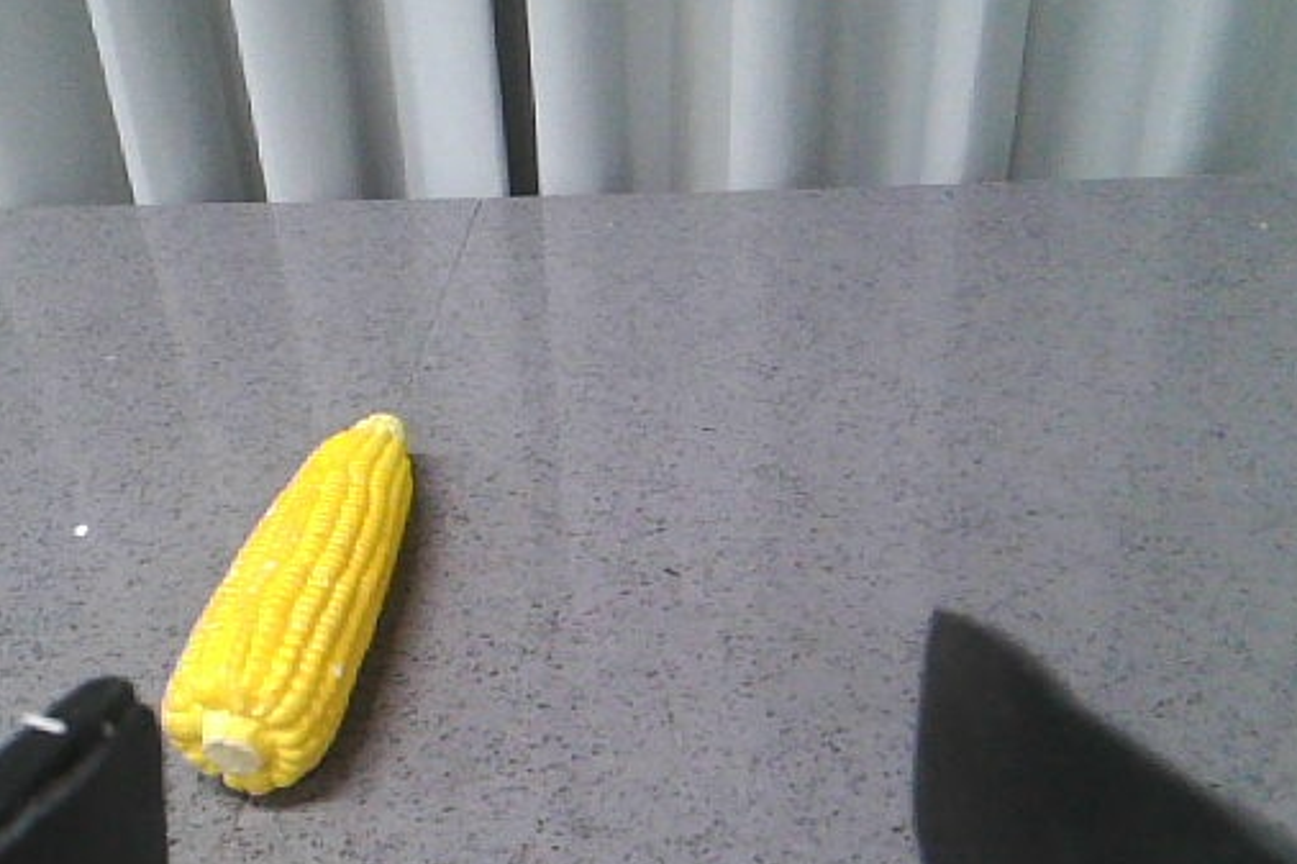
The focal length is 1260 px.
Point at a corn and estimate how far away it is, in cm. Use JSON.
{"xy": [255, 706], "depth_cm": 35.1}
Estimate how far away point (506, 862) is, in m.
0.347
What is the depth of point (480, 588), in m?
0.450
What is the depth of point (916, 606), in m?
0.425
